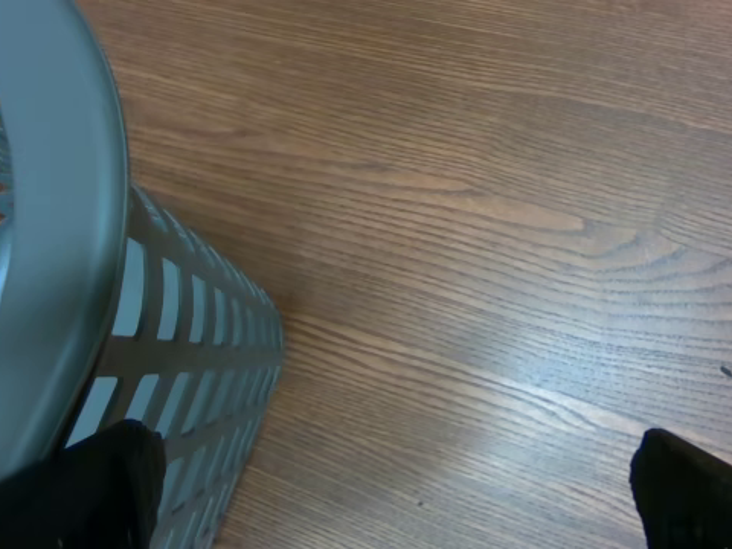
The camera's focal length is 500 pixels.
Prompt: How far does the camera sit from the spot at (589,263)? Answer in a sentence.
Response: The camera is 33.9 cm from the spot at (589,263).

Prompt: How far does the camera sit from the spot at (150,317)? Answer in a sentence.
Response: The camera is 13.6 cm from the spot at (150,317).

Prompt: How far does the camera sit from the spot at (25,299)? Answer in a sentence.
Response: The camera is 8.2 cm from the spot at (25,299).

